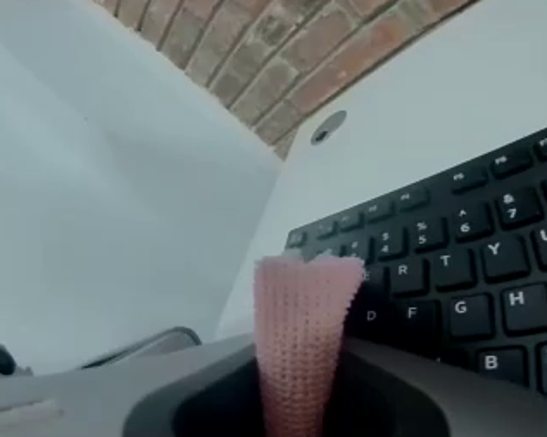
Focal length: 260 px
(1) Depth of the point at 465,334 from the viewer? Measure in centimeters.
Solution: 7.0 cm.
(2) How far off is the point at 266,410 from whoever took this picture? Measure in centimeters.
Solution: 8.6 cm.
(3) How far away from the viewer does the point at 418,16 sit? Measure in centimeters.
Solution: 26.3 cm.
